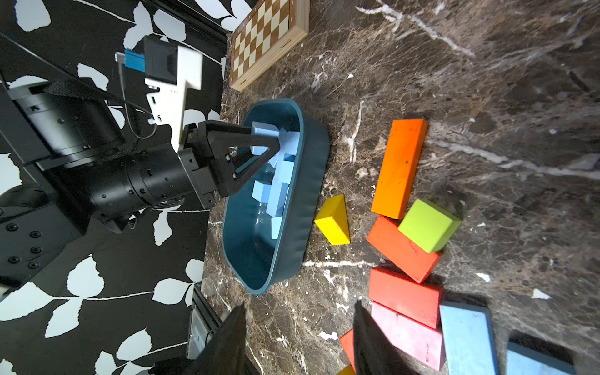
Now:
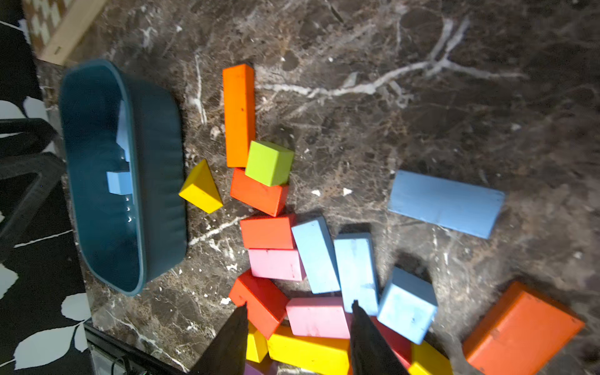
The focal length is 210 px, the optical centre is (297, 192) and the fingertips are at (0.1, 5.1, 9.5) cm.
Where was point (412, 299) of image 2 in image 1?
out of view
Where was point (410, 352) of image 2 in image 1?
out of view
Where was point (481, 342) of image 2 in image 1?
out of view
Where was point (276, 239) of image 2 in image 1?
[415, 308]
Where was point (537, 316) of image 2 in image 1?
out of view
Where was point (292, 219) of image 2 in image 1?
[441, 295]
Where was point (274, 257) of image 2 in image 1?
[405, 326]
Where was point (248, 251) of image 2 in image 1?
[370, 302]
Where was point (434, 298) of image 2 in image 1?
out of view
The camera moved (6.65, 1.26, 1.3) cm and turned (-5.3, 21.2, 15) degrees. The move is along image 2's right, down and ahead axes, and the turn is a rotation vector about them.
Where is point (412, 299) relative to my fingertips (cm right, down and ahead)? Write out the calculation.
Match in image 1: out of view, so can't triangulate
Estimated depth ≈ 14.2 cm
Right of the camera ≈ 7.8 cm
Down from the camera ≈ 6.8 cm
Offset = (right, down, depth) - fingertips = (7.8, 6.8, 14.2) - (0.1, 5.1, 9.5) = (7.7, 1.7, 4.7) cm
Between the fingers? no
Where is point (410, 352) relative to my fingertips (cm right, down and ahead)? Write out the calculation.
Match in image 1: out of view, so can't triangulate
Estimated depth ≈ 15.6 cm
Right of the camera ≈ 8.4 cm
Down from the camera ≈ 11.1 cm
Offset = (right, down, depth) - fingertips = (8.4, 11.1, 15.6) - (0.1, 5.1, 9.5) = (8.3, 6.0, 6.1) cm
Between the fingers? no
